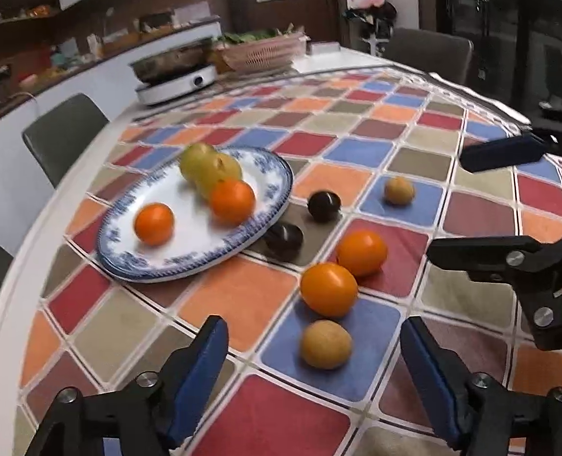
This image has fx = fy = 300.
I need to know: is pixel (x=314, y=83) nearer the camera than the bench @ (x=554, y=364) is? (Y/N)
N
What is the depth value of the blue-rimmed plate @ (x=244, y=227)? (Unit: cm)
25.1 cm
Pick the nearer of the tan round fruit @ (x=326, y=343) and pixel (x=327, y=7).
The tan round fruit @ (x=326, y=343)
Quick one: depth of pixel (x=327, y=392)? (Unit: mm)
147 mm
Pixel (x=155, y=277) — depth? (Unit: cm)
21.8 cm
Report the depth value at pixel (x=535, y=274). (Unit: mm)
76 mm
